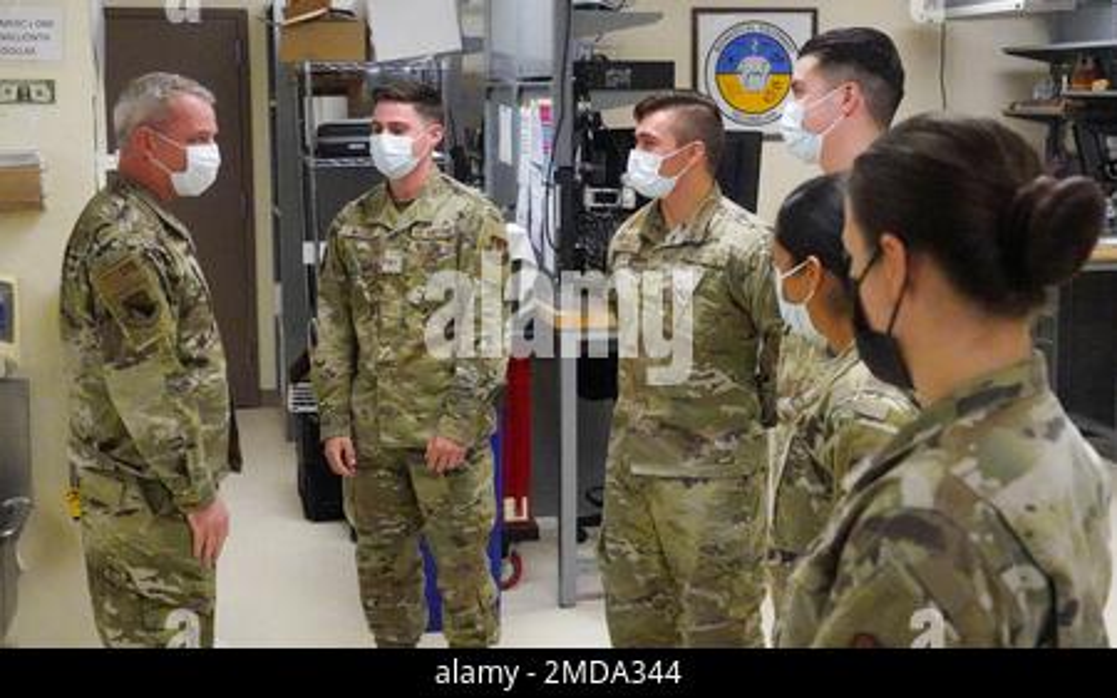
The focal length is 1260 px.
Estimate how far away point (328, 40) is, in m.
5.059
